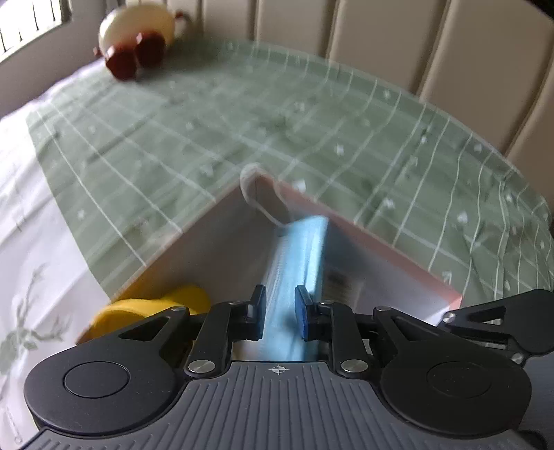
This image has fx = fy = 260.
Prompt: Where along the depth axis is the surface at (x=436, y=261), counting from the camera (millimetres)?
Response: 226 millimetres

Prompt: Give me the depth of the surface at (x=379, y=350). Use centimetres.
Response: 7.6 centimetres

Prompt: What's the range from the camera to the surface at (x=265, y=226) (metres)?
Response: 0.227 metres

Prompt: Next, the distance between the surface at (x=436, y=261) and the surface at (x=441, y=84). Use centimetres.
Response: 30.5 centimetres

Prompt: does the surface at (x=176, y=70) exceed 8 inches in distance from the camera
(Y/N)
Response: Y

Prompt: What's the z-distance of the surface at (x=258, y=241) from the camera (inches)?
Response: 8.8 inches

